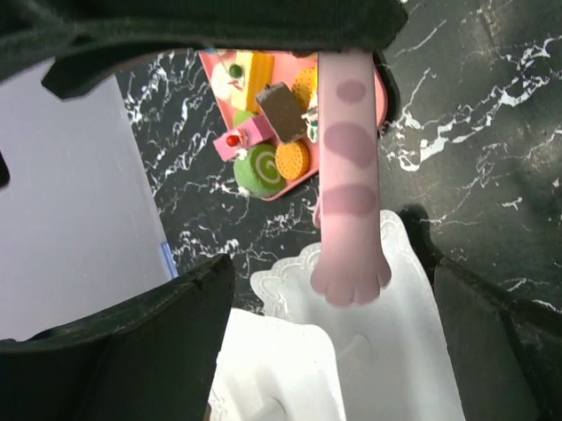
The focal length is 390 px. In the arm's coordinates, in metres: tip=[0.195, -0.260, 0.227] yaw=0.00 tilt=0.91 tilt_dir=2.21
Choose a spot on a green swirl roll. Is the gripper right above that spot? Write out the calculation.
Green swirl roll: pixel (258, 178)
Where the gripper would land: (333, 262)
Gap right in the image ≈ -0.245 m
Gap up in the image ≈ 0.007 m
Image right, in the arm's axes = (cos(yaw), sin(yaw)) = (cos(0.00), sin(0.00)) = (1.000, 0.000)
Image up, in the arm's axes = (-sin(yaw), cos(yaw)) = (0.000, 1.000)
Move = gap right * image right + gap up * image up = -0.245 * (1.000, 0.000) + 0.007 * (0.000, 1.000) = (-0.245, 0.007) m
New position = tip + move = (0.195, -0.260) + (-0.245, 0.007) = (-0.050, -0.253) m
Distance to move = sqrt((-0.245)^2 + 0.007^2) = 0.245 m
Lined up (within 0.02 m)? 0.245 >= 0.02, so no
